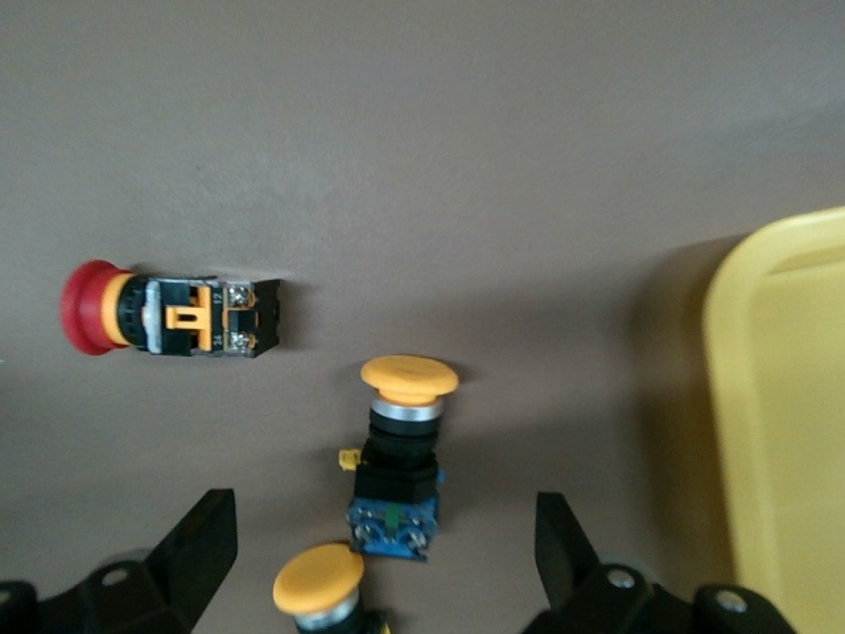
- The yellow tray near (x=775, y=296) would end up on which side, left or right, if the picture were turned through 180°?
- Left.
- To tow the yellow tray near (x=775, y=296) toward the nearer side edge of the picture, do you pull it right?
- Yes.
